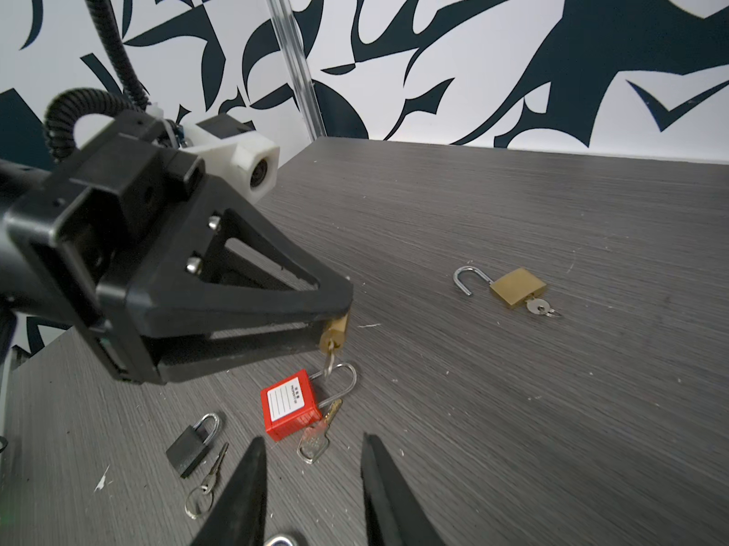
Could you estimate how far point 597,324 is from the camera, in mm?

273 millimetres

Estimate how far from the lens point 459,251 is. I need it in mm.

362 millimetres

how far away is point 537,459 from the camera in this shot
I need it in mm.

216 millimetres

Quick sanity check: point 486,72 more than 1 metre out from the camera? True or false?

False

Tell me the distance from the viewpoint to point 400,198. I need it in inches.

18.2 inches

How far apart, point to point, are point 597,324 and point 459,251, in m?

0.132 metres

